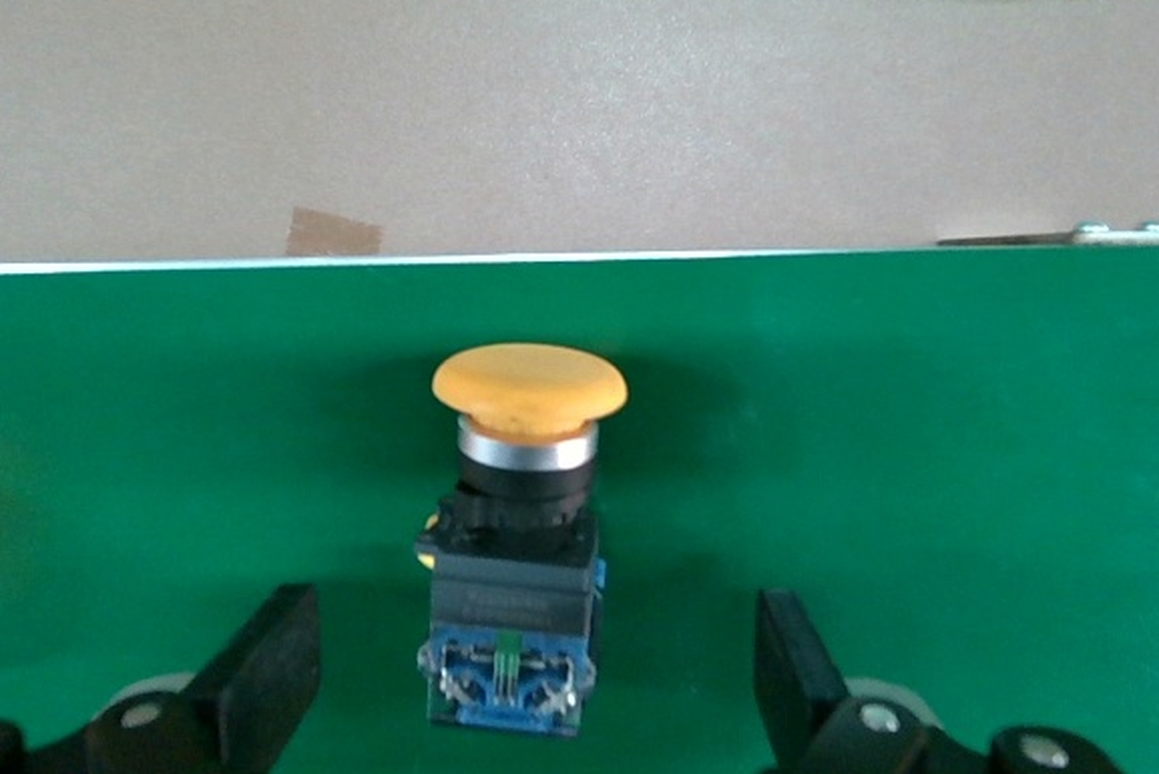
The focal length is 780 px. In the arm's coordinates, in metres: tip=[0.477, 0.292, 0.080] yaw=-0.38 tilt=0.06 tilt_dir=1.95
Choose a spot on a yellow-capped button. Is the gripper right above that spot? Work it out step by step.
Yellow-capped button: pixel (521, 509)
Where the gripper would land: (544, 612)
Gap right in the image: about -0.002 m
Gap up in the image: about 0.026 m
Image right, in the arm's axes = (cos(yaw), sin(yaw)) = (cos(-0.38), sin(-0.38)) = (0.929, -0.371)
Image up, in the arm's axes = (-sin(yaw), cos(yaw)) = (0.371, 0.929)
Move = gap right * image right + gap up * image up = -0.002 * (0.929, -0.371) + 0.026 * (0.371, 0.929) = (0.008, 0.025) m
Goal = tip + move = (0.477, 0.292) + (0.008, 0.025) = (0.485, 0.317) m
Length of the move = sqrt(0.008^2 + 0.025^2) = 0.026 m
Lined up (within 0.02 m)? 0.026 >= 0.02, so no
